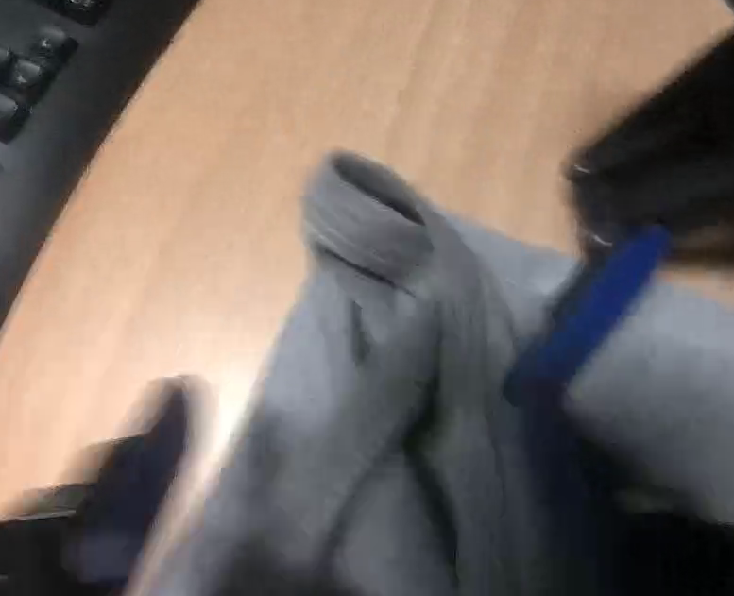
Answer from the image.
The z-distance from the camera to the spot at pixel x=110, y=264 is 19.1 centimetres.
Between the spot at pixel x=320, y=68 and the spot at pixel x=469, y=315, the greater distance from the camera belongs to the spot at pixel x=320, y=68.
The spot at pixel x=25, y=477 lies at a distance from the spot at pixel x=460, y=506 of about 14.4 centimetres.
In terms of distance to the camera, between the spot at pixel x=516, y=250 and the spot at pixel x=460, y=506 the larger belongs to the spot at pixel x=516, y=250.
